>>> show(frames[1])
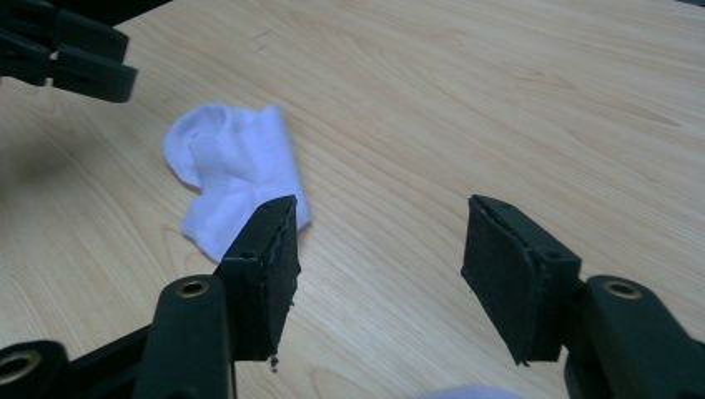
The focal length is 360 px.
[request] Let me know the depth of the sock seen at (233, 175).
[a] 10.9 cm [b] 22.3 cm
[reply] b
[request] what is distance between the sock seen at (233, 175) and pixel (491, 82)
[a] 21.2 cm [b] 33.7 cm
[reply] a
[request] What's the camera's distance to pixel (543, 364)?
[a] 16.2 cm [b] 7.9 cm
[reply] a
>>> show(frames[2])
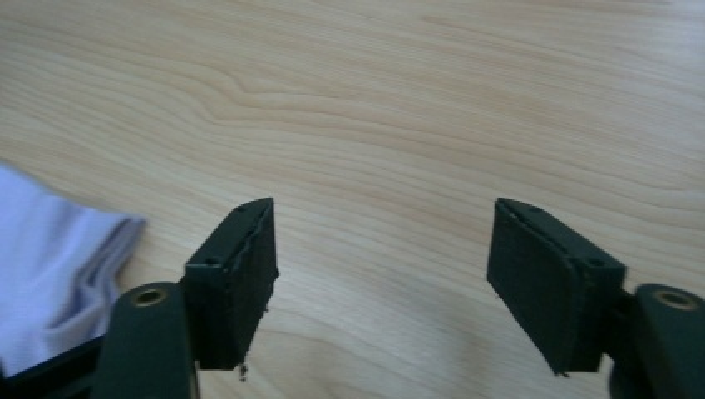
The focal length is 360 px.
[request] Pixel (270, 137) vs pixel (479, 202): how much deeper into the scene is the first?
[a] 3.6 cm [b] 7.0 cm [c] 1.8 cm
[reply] a
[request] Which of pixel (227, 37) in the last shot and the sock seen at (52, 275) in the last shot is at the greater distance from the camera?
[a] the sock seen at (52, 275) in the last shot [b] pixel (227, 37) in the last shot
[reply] b
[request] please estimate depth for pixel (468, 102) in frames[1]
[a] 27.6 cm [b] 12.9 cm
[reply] a
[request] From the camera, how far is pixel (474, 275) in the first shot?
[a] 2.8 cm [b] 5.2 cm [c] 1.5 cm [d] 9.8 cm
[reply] d
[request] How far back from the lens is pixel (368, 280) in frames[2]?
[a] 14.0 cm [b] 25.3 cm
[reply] a
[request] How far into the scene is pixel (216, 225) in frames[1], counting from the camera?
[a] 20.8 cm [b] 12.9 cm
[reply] a
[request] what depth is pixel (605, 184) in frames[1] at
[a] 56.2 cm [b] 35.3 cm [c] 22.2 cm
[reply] c
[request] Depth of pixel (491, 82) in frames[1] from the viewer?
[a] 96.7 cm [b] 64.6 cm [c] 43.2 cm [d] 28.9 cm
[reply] d
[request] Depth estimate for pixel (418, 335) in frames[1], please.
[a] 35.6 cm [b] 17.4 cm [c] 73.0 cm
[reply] b
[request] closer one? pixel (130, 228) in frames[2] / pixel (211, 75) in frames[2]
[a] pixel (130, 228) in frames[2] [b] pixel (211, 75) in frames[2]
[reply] a
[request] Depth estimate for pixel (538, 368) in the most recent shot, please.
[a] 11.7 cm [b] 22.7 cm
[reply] a
